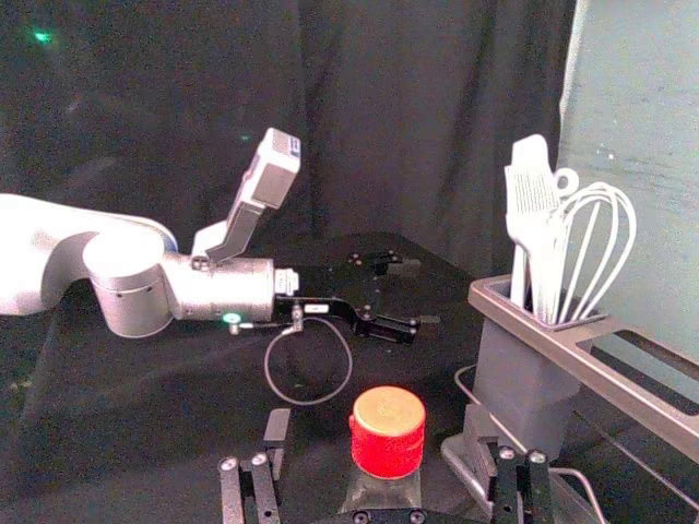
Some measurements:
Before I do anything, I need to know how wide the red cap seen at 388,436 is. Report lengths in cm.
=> 2.9 cm.
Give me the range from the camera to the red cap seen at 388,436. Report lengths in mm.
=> 159 mm.
